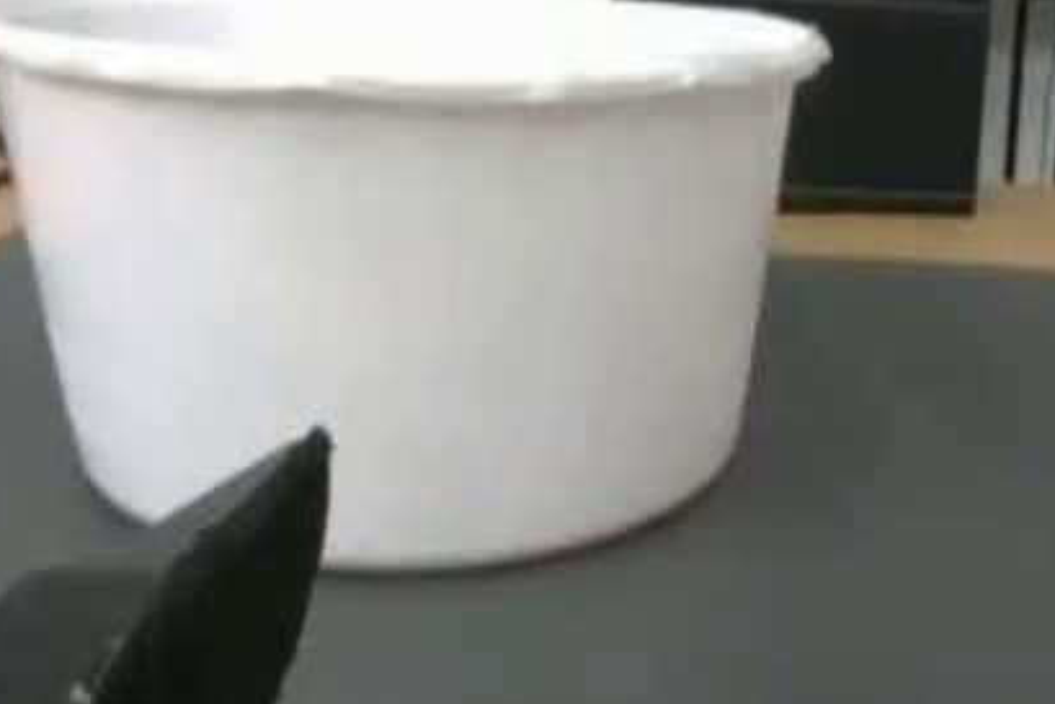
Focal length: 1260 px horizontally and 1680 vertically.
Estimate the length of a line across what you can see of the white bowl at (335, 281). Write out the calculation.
Real span ≈ 18.4 cm
Edges: (36, 277), (760, 287)
Span in the image = sqrt((760 - 36)^2 + (287 - 277)^2) = 724 px
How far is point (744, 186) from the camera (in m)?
0.324
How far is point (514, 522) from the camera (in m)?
0.313
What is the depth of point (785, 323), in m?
0.517
